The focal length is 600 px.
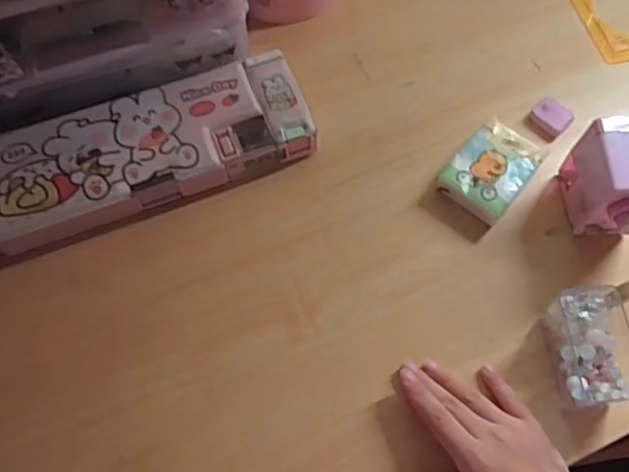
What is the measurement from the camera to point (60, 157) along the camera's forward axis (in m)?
0.448

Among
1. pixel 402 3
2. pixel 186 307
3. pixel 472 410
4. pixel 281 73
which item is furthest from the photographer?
pixel 402 3

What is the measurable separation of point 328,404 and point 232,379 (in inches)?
2.60

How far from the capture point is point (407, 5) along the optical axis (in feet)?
1.776

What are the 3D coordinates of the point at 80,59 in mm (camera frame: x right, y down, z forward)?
(-168, -128, 440)

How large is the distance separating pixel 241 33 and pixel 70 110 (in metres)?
0.143

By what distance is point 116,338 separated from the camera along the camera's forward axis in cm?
42.5

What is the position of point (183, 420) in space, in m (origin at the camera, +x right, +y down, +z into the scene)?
(-0.085, 0.119, 0.409)

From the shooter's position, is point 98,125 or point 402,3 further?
point 402,3

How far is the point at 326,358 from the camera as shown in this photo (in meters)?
0.421

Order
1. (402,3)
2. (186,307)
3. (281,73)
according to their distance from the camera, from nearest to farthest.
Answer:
(186,307) < (281,73) < (402,3)

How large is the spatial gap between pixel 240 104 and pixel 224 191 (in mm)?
68

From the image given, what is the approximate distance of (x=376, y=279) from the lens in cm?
44.2

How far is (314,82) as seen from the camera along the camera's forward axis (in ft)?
1.632

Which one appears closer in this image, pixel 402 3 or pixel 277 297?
pixel 277 297

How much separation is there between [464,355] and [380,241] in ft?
0.331

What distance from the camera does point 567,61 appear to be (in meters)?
0.511

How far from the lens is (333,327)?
0.430 meters

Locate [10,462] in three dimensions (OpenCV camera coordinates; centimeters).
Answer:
(-18.9, 14.1, 40.1)

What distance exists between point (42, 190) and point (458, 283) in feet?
1.000

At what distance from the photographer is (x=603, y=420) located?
0.399 m

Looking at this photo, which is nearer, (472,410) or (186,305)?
(472,410)

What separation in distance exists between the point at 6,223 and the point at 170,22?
18.0cm
